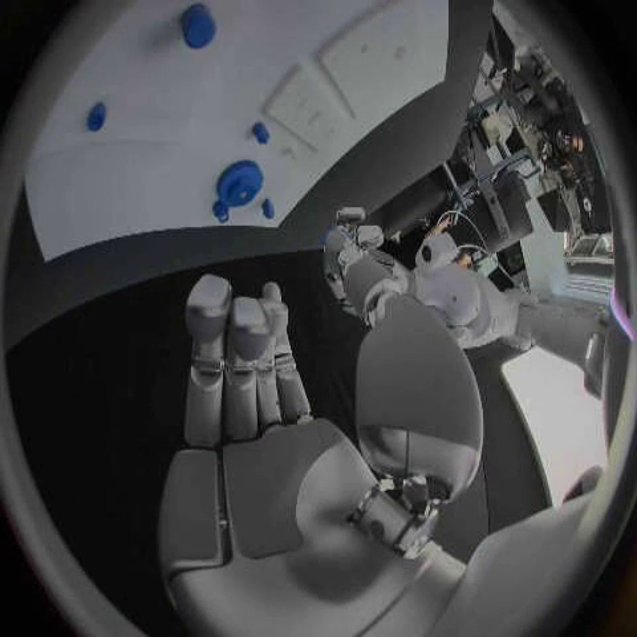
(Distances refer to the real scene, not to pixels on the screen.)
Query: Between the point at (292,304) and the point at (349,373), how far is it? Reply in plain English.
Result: They're about 55.2cm apart.
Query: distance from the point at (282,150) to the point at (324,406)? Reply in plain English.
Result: Around 90.4cm.
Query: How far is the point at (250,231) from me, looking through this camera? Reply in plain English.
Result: The point at (250,231) sits about 33.1cm away.
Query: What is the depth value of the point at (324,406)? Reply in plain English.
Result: Depth: 90.2cm.
